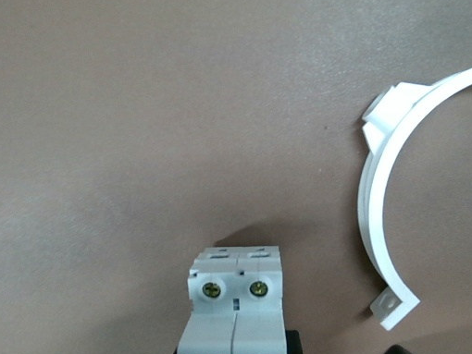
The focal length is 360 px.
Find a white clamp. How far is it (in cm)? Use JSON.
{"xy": [382, 189], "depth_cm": 15.1}
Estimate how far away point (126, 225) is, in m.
0.175
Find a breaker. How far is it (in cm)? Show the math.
Pixel: (235, 348)
Edge pixels: (179, 342), (286, 342)
Size in pixels = 286 - 179 = 107 px
Real size ≈ 3.6 cm
Distance = focal length * real size / size in pixels = 360 * 3.6 / 107 = 12.1 cm
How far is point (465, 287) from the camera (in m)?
0.178
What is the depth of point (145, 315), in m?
0.185
